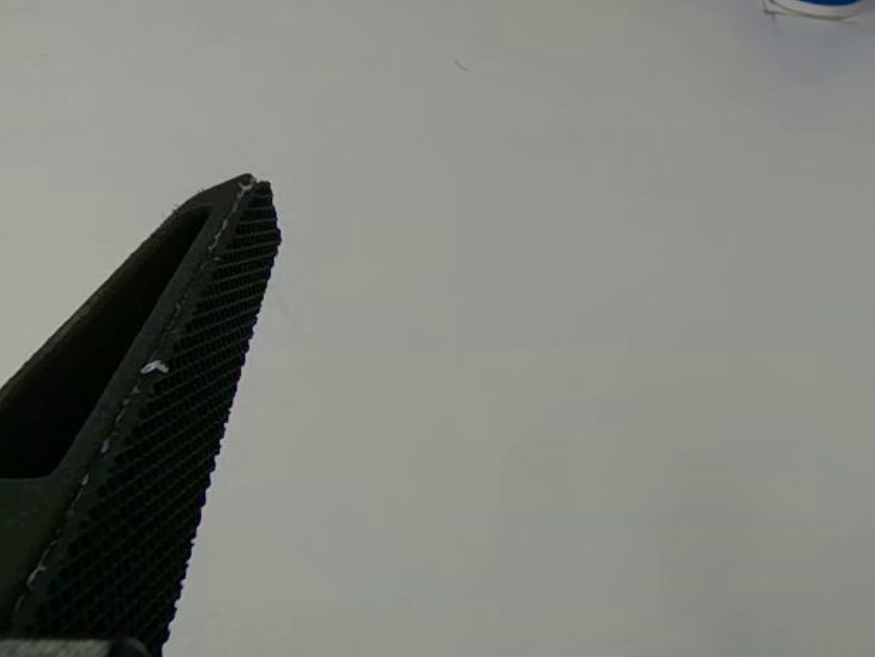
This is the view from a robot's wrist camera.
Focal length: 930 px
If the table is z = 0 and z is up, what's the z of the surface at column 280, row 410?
Around 0 mm
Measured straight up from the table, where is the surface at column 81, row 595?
Around 141 mm
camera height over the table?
Around 213 mm
